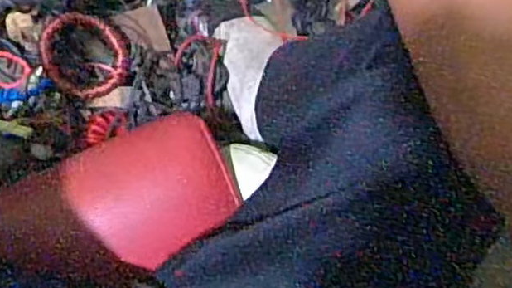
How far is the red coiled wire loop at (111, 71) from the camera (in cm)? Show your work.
Opposite edges: (39, 56), (128, 56)
Actual size ≈ 10.9 cm
Size in the image = 128 − 39 = 89 px
Focal length ≈ 620 px
Depth = focal length × actual size ÷ size in the image = 620 × 10.9 ÷ 89 = 75.9 cm
